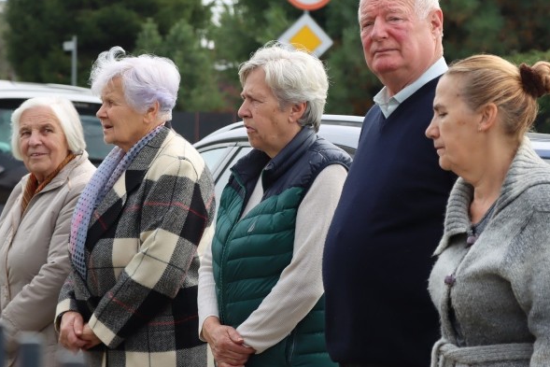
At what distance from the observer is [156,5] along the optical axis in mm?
44695

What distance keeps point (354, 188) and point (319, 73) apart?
72 centimetres

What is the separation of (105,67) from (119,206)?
53 cm

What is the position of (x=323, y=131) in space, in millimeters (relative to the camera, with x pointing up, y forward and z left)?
(196, 4574, -182)

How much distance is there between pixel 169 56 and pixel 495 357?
31.3 m

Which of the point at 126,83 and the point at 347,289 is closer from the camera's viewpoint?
the point at 347,289

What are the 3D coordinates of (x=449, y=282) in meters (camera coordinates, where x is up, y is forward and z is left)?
(-0.22, 2.71, -0.39)

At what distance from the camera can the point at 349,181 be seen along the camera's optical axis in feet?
11.3

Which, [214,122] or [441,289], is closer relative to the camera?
[441,289]

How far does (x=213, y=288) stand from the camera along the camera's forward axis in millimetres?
3948

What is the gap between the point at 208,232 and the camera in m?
4.23

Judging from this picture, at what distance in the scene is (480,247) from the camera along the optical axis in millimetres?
2661

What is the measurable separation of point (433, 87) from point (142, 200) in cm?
112

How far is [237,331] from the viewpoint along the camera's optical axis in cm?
379

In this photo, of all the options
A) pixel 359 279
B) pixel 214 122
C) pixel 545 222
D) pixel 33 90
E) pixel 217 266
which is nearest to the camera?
pixel 545 222

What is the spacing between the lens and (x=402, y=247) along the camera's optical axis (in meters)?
3.26

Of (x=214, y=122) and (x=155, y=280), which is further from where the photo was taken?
(x=214, y=122)

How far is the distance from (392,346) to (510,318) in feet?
2.21

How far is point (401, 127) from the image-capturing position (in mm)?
3372

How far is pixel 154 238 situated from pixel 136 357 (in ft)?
1.34

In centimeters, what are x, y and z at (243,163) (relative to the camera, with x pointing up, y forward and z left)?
(7, 410, 11)

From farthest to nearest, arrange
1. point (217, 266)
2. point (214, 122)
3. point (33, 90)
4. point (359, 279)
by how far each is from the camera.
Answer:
point (214, 122)
point (33, 90)
point (217, 266)
point (359, 279)

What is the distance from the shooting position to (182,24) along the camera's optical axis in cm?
3569
